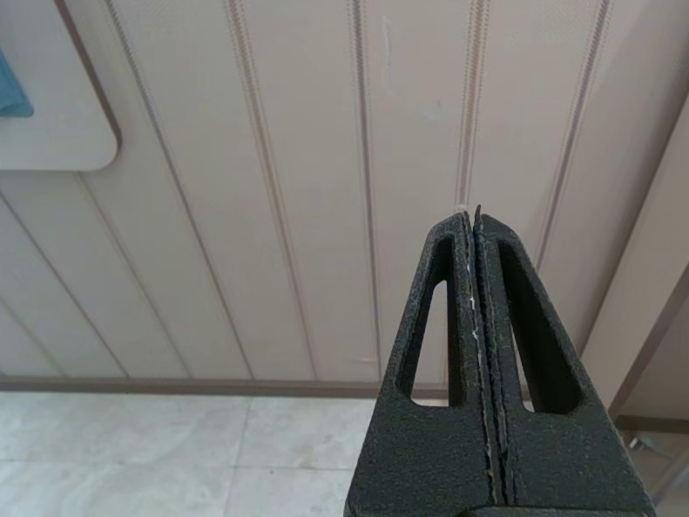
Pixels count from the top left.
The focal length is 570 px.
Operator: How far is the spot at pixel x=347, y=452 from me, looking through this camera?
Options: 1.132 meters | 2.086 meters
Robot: 1.132 meters
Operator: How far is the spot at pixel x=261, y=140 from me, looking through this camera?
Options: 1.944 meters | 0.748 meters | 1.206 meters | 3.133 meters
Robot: 0.748 meters
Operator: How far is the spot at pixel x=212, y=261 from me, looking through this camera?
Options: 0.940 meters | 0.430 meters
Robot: 0.940 meters
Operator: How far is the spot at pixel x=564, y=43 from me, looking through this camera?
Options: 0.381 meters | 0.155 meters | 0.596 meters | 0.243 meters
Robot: 0.596 meters
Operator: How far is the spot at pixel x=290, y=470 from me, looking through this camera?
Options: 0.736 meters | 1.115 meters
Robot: 1.115 meters
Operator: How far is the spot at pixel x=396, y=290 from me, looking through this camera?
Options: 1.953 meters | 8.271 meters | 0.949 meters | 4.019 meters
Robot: 0.949 meters
